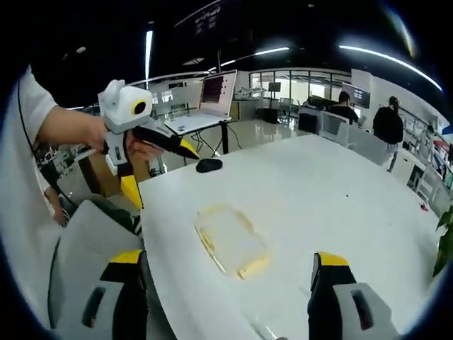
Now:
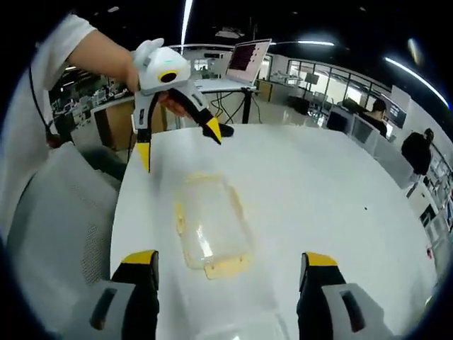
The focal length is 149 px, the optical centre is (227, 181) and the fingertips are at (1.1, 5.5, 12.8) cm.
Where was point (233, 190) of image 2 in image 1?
[240, 213]
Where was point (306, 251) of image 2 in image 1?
[318, 250]
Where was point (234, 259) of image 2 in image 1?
[258, 260]
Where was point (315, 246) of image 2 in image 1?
[320, 240]
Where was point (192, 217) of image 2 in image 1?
[215, 241]
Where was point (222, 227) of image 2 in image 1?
[241, 241]
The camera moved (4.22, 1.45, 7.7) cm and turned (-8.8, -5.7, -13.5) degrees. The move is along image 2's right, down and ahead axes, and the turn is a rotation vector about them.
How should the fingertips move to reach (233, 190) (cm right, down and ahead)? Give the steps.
Match in image 1: (240, 213)
Lens distortion: small
Without the rotation = (240, 213) rotated by (8.8, 5.7, 13.5) degrees = (249, 194)
Shift in x = 249 - 233 = 16 px
Pixels from centre = 249 - 227 = 22 px
Depth = (focal length * move right - pixels from centre * move ahead) / shift = (149 * 4.22 - 22 * 7.7) / 16 = (628.78 - 169.4) / 16 = 459.38 / 16 = 28.7 cm
Right of the camera: about 1.3 cm
Down from the camera: about 1.9 cm
From the fingertips = (right, down, depth) - fingertips = (1.3, 1.9, 28.7) - (1.1, 5.5, 12.8) = (0.2, -3.6, 15.9) cm
Between the fingers? no
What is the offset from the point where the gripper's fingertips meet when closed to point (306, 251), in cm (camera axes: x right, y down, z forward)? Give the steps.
Match in image 1: (318, 250)
Lens distortion: too large to triangulate
Depth by eye: about 21.0 cm
Right of the camera: about 13.7 cm
Down from the camera: about 12.1 cm
From the fingertips = (right, down, depth) - fingertips = (13.7, 12.1, 21.0) - (1.1, 5.5, 12.8) = (12.6, 6.6, 8.2) cm
Between the fingers? no
